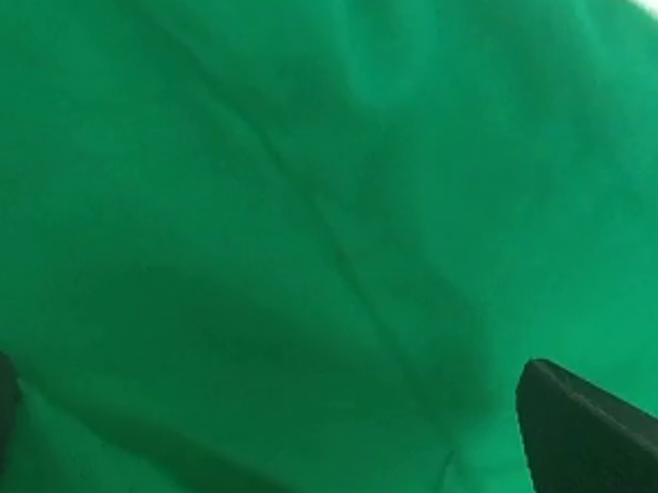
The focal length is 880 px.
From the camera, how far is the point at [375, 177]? 15.1 cm
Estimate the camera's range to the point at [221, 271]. 15.1 cm
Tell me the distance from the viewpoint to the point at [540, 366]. 14.2 cm
